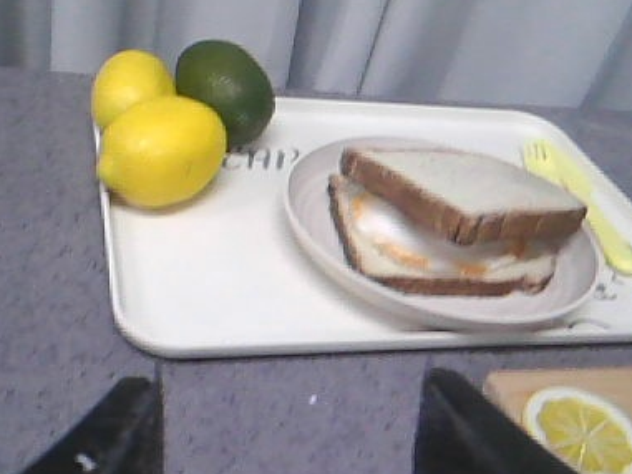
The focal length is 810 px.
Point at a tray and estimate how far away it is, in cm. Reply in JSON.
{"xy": [213, 279], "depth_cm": 45.5}
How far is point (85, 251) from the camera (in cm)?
45.5
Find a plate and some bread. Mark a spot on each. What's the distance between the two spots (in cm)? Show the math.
Plate: pixel (574, 280), depth ≈ 48.8 cm
Bread: pixel (471, 198), depth ≈ 45.8 cm
Difference across the image ≈ 8.3 cm
Depth difference = 48.8 - 45.8 = 3.0 cm
Total distance = √(difference across the image² + depth difference²) = √(8.3² + 3.0²) = 8.8 cm
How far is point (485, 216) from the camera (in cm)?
44.1
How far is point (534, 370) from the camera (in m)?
0.451
